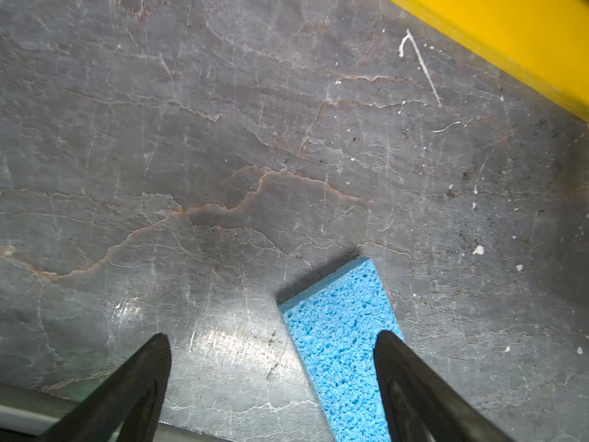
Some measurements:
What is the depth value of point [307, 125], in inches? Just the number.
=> 7.5
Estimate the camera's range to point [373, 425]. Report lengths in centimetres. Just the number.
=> 18.8
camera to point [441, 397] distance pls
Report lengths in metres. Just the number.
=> 0.069
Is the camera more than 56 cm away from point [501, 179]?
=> no
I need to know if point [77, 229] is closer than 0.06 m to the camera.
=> no
